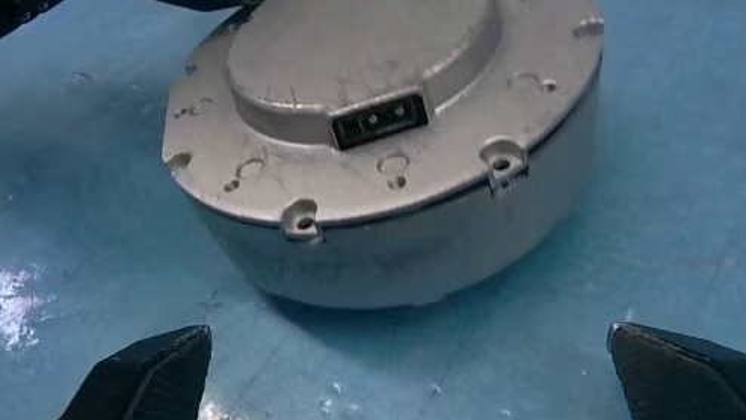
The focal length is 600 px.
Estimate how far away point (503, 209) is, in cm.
10.5
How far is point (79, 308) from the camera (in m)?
0.160
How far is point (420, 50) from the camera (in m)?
0.109
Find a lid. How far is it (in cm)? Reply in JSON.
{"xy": [366, 43], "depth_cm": 11.5}
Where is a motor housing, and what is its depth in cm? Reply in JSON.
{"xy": [396, 225], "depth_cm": 10.2}
